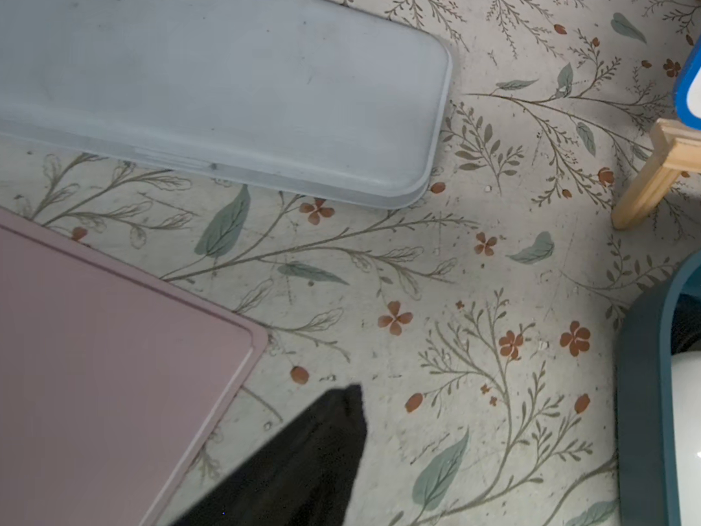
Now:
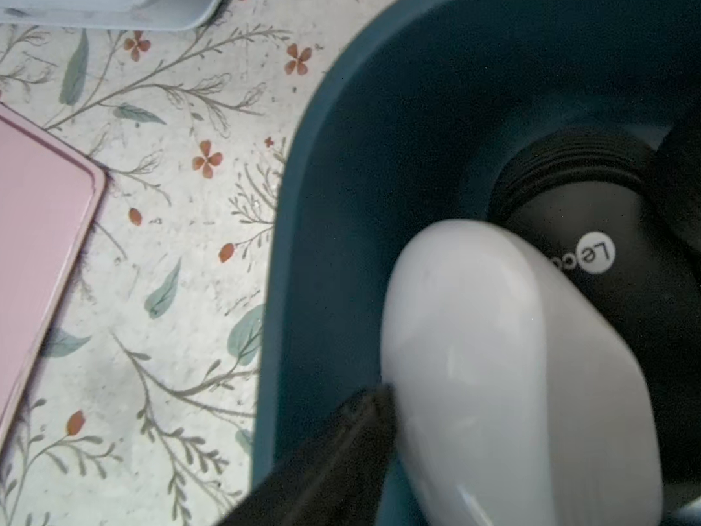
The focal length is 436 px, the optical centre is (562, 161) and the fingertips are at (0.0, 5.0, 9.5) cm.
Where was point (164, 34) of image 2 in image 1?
[355, 206]
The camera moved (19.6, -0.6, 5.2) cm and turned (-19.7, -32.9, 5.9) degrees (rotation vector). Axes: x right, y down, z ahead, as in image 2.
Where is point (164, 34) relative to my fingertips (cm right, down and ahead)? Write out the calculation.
Match in image 1: (355, 206)
Lens distortion: small
With the camera's turn undone = (355, 206) rotated by (19.7, 32.9, -5.9) degrees = (618, 60)
Parallax in x = 618 − 164 = 454 px
Pixels from centre = 618 − 562 = 56 px
Depth = (focal length × move right − pixels from centre × move ahead) ÷ parallax = (436 × 19.6 − 56 × 5.2) ÷ 454 = (8545.6 − 291.2) ÷ 454 = 8254.4 ÷ 454 = 18.2 cm
Right of the camera ≈ -16.6 cm
Down from the camera ≈ -5.0 cm
Offset = (right, down, depth) − fingertips = (-16.6, -5.0, 18.2) − (0.0, 5.0, 9.5) = (-16.6, -10.0, 8.7) cm
If I closed now, would that point be between the fingertips? no
